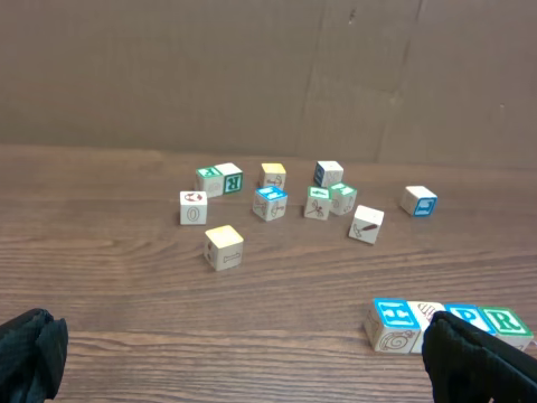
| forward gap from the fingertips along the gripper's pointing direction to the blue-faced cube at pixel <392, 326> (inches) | 5.5 |
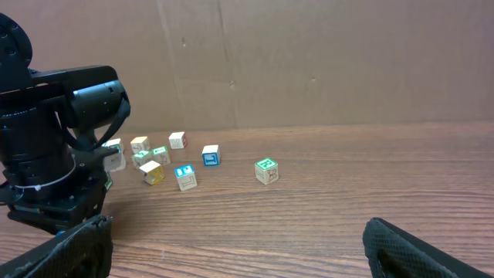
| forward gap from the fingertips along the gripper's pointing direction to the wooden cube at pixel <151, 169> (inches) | 12.5 |
